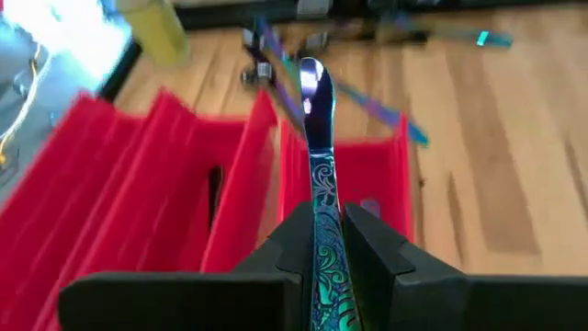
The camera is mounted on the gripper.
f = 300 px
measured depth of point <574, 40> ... 15.0 inches
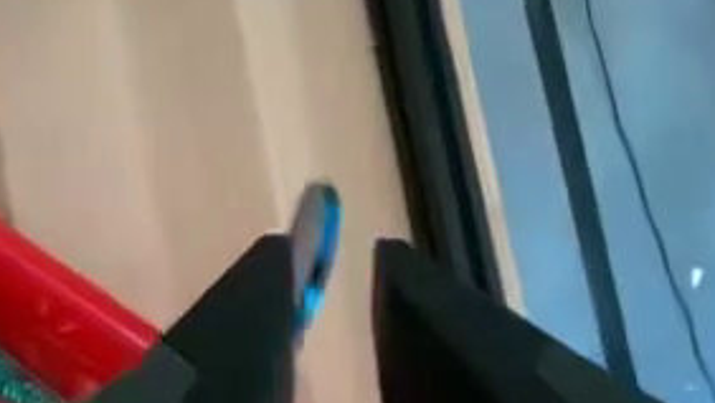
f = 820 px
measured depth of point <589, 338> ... 67.9 inches
